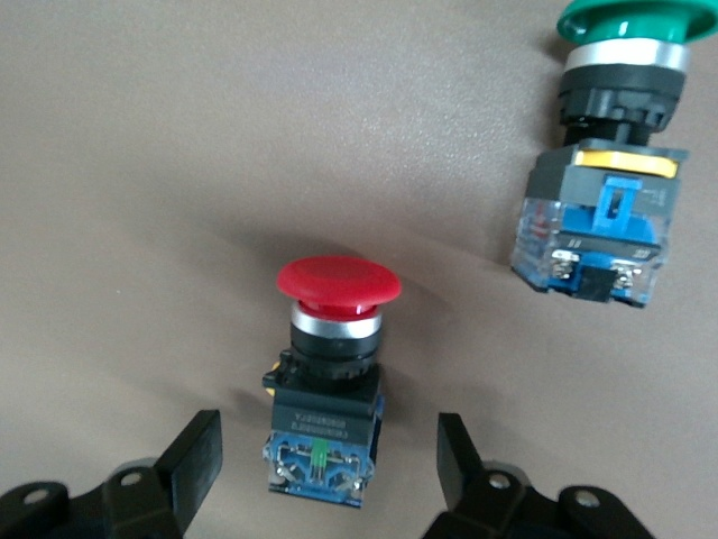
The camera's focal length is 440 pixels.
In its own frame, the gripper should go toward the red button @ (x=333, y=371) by 0.002 meters right and 0.032 meters up.
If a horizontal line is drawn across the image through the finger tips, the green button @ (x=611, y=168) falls above it.
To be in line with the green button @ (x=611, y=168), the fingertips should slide 0.073 meters right.
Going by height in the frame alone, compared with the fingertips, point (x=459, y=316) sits higher.
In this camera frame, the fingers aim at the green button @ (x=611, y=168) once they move up.
